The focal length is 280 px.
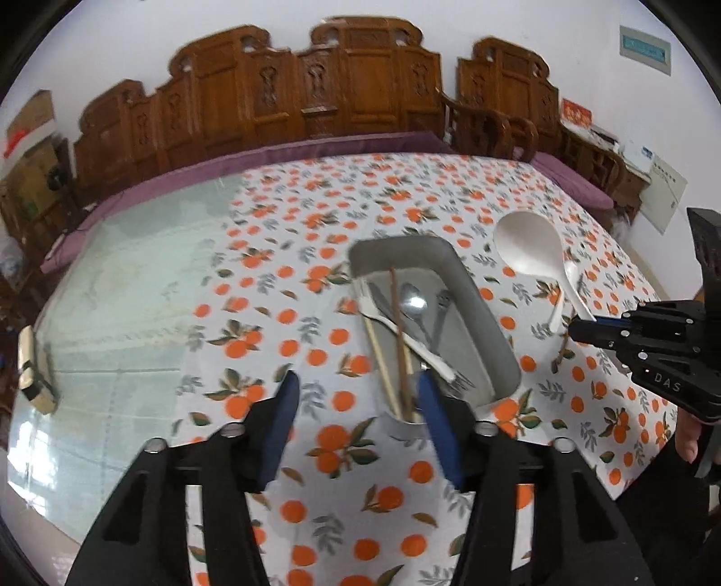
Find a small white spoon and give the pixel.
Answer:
[557, 310]

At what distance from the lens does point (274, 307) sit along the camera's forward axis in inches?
12.45

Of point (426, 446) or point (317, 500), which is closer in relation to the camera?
point (317, 500)

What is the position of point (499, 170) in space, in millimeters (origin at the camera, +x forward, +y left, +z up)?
(617, -379, 370)

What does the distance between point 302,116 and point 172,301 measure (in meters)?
1.100

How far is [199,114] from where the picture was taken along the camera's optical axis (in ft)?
2.988

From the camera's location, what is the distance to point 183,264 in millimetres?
381

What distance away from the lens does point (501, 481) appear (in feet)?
0.175

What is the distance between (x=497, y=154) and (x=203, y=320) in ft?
3.074

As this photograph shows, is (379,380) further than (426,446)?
Yes

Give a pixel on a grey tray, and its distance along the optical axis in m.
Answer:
(478, 306), 0.263 m

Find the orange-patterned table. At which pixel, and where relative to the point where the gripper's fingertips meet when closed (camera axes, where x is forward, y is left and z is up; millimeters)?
(316, 225), offset (292, 69, 164)

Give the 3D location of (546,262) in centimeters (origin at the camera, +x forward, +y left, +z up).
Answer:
(18.3, -14.9, 3.6)

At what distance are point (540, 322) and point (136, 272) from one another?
643 millimetres

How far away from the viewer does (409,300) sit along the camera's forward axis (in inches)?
11.68

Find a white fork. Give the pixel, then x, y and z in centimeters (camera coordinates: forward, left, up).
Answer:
(419, 349), at (26.0, -5.7, -4.1)

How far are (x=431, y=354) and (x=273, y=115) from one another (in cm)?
126.5

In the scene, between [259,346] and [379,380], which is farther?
[259,346]

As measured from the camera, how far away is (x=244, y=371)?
262 millimetres

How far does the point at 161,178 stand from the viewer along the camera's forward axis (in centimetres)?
97.8

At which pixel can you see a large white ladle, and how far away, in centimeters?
(530,247), 18.7 centimeters

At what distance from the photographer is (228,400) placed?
241mm

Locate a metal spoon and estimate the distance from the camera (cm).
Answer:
(415, 306), 29.4 cm
